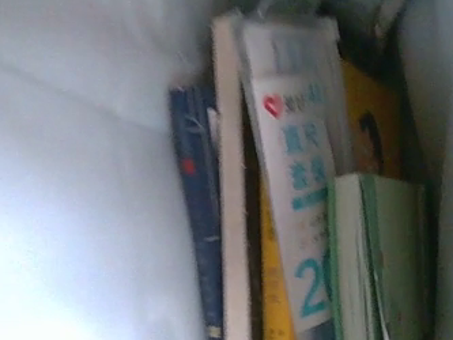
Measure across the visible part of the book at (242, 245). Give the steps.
Physical size ≈ 1.6 cm
Edges: (222, 246), (259, 245)
Apparent size = √((259 − 222)² + (246 − 245)²) = 37 px
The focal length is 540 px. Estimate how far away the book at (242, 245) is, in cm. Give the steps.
Depth = focal length × physical size ÷ apparent size = 540 × 1.6 ÷ 37 = 23.4 cm
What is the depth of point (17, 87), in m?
0.186
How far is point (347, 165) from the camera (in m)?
0.266
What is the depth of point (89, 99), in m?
0.206
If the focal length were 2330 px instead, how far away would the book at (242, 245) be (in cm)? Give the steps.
Depth = focal length × physical size ÷ apparent size = 2330 × 1.6 ÷ 37 = 100.8 cm
